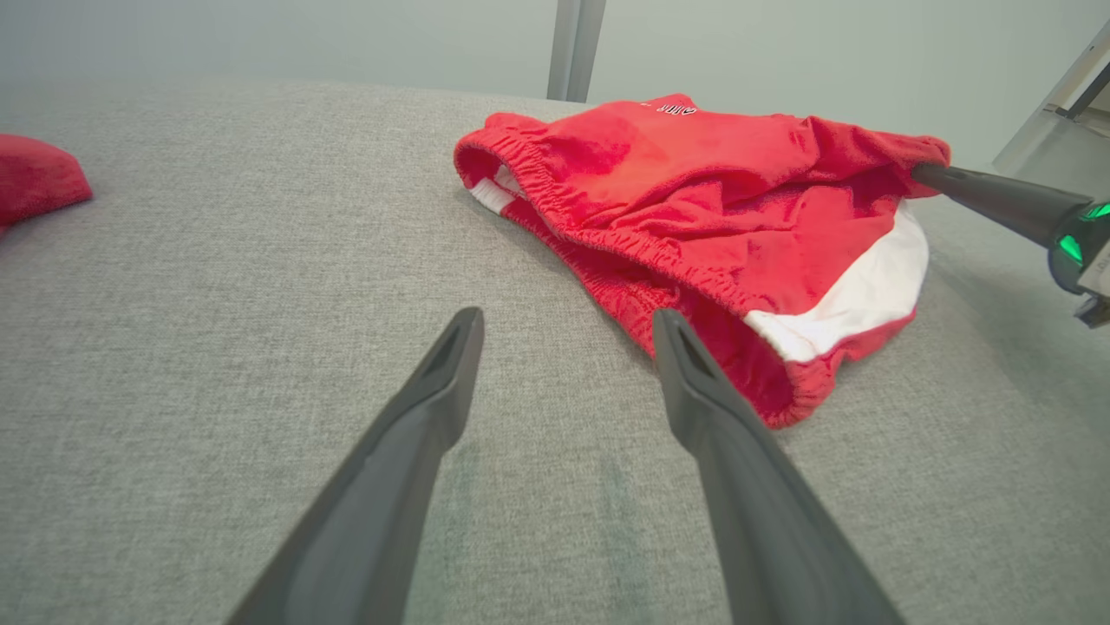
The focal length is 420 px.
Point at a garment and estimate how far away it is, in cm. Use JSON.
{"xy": [718, 215], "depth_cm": 20.3}
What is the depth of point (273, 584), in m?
0.05
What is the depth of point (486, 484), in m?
0.13
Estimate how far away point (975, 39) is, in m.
0.70
